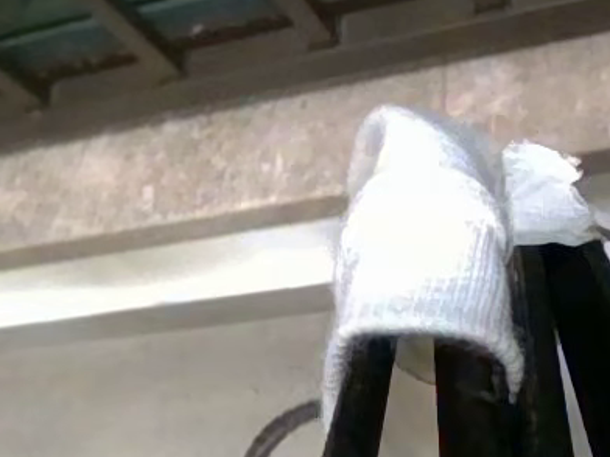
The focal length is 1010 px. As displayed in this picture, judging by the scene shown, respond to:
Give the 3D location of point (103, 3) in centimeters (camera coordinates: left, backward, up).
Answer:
(13.9, -71.6, 15.8)

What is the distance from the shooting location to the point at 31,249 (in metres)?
0.885

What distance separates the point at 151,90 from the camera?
81.1 centimetres

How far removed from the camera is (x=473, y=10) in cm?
70.5

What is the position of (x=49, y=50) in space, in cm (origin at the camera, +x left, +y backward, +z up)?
(20.4, -83.0, 14.4)

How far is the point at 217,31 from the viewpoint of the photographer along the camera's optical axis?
79.4 centimetres

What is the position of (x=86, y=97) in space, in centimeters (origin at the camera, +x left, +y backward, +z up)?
(17.6, -83.7, 10.8)

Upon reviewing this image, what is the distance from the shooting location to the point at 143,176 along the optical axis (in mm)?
851

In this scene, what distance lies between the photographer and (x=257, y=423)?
1041 mm

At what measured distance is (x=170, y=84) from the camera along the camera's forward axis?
31.58 inches

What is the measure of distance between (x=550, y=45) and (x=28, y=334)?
70.8cm

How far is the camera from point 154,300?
1059 millimetres

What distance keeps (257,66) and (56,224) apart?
9.23 inches

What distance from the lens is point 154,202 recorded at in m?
0.837
